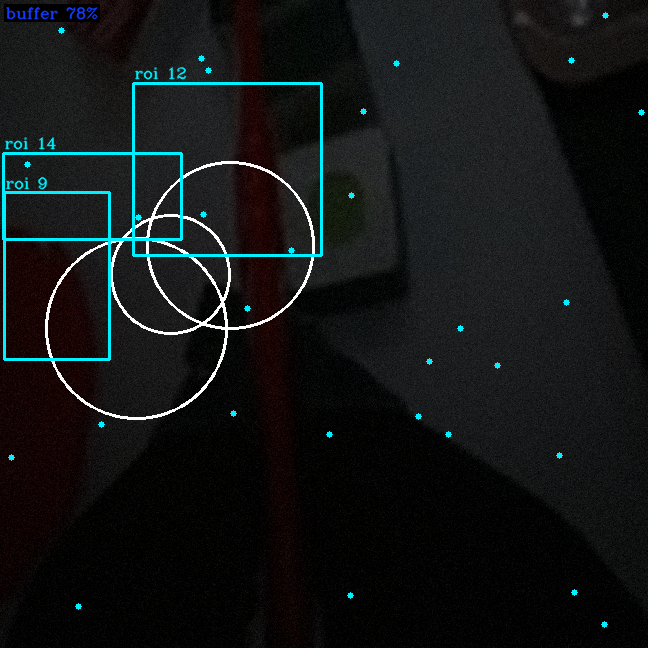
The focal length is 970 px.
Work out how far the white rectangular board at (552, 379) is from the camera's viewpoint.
29.4 cm.
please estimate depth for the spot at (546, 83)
31.6 cm.
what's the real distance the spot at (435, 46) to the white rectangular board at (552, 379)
9.2 cm.
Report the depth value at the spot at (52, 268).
32.5 cm.
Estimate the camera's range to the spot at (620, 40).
30.5 cm.
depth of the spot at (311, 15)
29.5 cm.
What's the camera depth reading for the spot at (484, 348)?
30.0 cm.
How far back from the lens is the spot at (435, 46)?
32.5 cm.
